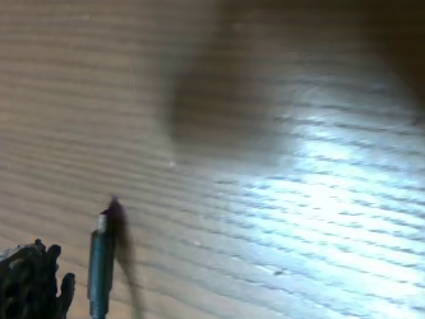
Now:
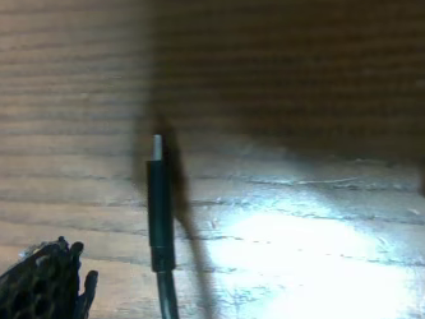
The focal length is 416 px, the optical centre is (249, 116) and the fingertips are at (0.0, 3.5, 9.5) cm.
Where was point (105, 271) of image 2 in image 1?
[83, 273]
